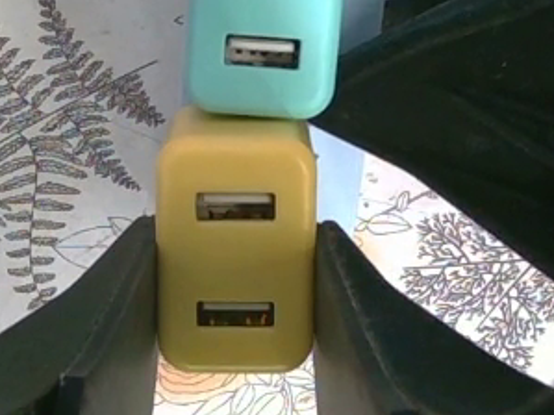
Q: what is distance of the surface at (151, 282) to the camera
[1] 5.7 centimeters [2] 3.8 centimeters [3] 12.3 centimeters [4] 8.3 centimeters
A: 3
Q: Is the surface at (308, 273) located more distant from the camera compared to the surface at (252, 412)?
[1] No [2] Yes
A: 1
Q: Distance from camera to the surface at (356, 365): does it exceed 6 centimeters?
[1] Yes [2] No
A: 1
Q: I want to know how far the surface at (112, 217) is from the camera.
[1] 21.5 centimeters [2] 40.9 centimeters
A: 1
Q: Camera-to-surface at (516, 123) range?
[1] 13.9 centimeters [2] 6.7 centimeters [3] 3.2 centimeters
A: 1
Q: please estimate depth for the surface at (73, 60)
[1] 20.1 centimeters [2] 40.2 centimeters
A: 1
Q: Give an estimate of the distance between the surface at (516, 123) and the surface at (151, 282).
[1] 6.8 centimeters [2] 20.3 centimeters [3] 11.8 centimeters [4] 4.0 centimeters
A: 1
